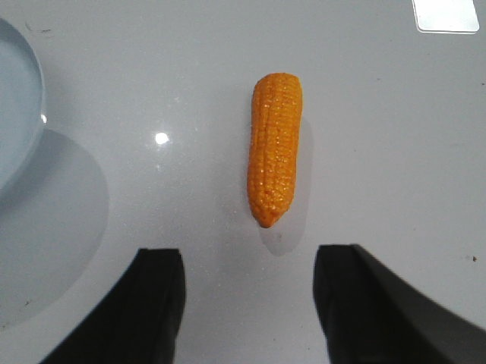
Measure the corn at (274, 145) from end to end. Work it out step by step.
True span ≈ 13.1 cm
Opposite edges: (269, 226), (279, 73)
Apparent span = √((279 - 269)² + (226 - 73)²) = 153 px
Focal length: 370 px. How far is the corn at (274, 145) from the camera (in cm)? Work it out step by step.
Depth = focal length × true span / apparent span = 370 × 13.1 / 153 = 31.7 cm
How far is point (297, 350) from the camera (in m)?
0.268
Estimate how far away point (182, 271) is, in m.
0.105
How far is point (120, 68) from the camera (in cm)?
38.0
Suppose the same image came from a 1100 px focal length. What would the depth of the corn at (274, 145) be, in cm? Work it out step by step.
Depth = focal length × true span / apparent span = 1100 × 13.1 / 153 = 94.2 cm
